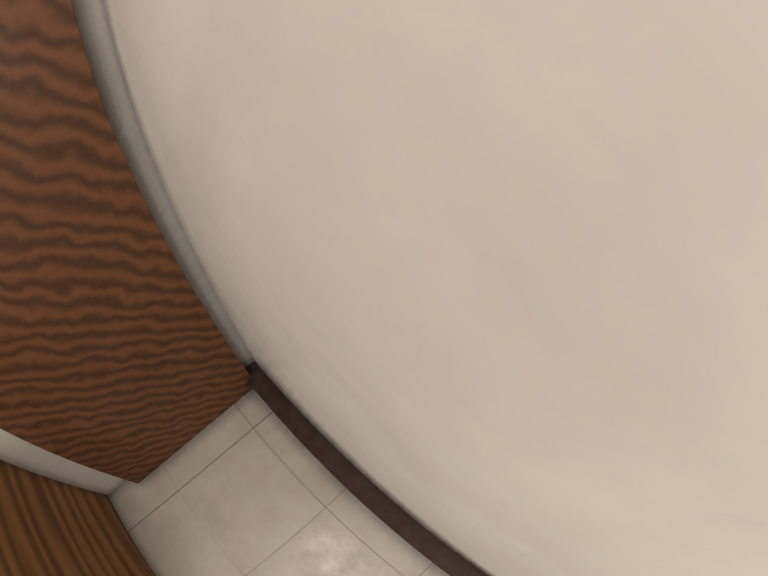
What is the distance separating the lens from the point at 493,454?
21.4cm

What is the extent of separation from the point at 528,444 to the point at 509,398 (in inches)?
1.57

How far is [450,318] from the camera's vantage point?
15.7 centimetres

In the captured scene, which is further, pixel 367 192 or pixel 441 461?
pixel 441 461

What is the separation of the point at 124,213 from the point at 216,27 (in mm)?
499

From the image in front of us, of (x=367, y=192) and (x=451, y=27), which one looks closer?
(x=451, y=27)

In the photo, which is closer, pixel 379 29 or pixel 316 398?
pixel 379 29

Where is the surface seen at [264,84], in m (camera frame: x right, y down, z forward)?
(-0.059, -0.100, 0.148)

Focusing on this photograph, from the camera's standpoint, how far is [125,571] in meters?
0.599

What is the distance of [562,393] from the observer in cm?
12.9

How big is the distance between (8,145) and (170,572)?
122.1 cm

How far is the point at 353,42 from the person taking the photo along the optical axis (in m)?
0.098

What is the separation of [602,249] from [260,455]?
1.186 meters

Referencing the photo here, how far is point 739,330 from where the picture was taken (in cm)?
5.9

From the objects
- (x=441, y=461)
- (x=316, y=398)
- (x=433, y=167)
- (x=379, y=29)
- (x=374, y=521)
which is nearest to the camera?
(x=379, y=29)

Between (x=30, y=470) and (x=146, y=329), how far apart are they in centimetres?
62.6

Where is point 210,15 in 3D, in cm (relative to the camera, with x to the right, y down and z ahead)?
(-9.7, -15.2, 14.0)

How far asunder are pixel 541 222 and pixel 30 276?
701mm

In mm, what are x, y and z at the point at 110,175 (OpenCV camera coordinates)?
(-441, -181, 433)

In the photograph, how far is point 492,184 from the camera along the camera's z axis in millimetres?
99

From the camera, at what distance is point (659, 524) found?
0.395 feet

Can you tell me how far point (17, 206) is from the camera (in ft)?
1.040

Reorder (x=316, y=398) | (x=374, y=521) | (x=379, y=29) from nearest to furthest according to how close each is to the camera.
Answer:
(x=379, y=29) < (x=316, y=398) < (x=374, y=521)
